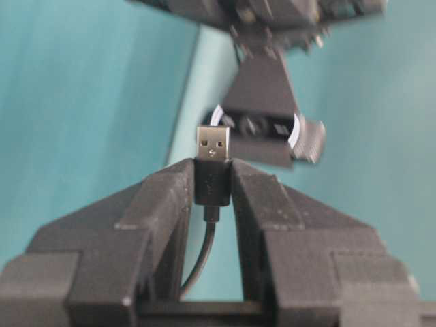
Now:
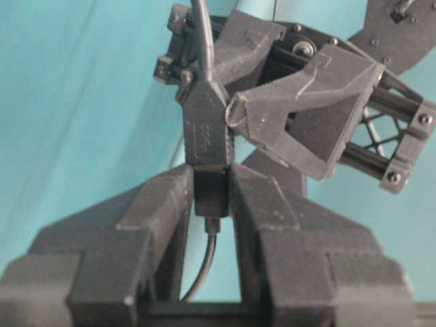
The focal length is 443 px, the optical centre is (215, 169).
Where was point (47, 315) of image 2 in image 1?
on the gripper
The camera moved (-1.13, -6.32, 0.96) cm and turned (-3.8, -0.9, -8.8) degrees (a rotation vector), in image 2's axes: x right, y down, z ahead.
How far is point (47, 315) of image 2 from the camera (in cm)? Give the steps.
In image 1: it moves with the camera, so can't triangulate
Depth ≈ 6.2 cm
